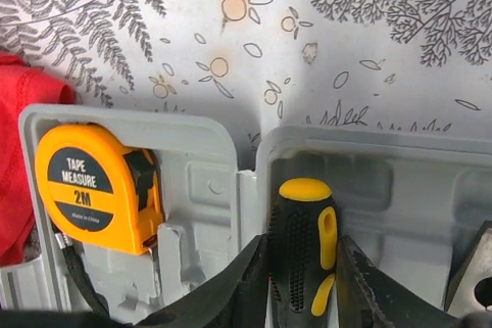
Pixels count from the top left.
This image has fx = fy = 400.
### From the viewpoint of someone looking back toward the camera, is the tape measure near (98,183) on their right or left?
right

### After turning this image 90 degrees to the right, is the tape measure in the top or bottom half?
top

